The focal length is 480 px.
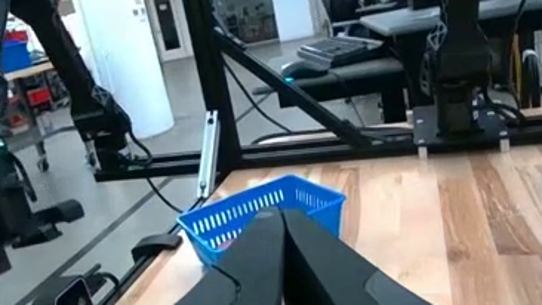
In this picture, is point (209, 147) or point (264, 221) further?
point (209, 147)

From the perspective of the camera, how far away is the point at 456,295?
40.7cm

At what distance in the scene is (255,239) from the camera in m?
0.085

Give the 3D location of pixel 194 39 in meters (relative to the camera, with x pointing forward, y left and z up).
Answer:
(0.768, 0.124, 0.184)

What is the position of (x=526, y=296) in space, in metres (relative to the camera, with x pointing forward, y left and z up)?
(0.391, -0.200, -0.113)

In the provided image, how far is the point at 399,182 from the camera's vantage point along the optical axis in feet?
2.141

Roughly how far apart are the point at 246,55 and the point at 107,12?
322.3 cm

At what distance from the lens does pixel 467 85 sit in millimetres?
693

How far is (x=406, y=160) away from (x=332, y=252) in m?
0.672

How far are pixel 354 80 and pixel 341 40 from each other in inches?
9.65

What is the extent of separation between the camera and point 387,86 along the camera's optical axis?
1.191m

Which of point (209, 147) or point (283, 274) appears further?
point (209, 147)

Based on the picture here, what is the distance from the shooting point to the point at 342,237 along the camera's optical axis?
1.761 ft

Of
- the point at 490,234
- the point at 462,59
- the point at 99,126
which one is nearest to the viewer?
the point at 490,234

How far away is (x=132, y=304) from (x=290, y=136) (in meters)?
0.503

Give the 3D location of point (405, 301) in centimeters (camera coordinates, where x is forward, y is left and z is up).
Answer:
(6.5, -1.8, -2.0)

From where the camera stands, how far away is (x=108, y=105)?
874mm

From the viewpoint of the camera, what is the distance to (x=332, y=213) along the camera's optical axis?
0.496m

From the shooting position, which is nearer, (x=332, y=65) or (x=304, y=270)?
(x=304, y=270)

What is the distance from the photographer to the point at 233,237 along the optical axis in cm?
55.1

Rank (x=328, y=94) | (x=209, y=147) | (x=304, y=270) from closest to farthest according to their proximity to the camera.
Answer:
(x=304, y=270) → (x=209, y=147) → (x=328, y=94)

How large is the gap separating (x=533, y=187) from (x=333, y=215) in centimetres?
24.9

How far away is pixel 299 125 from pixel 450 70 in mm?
353
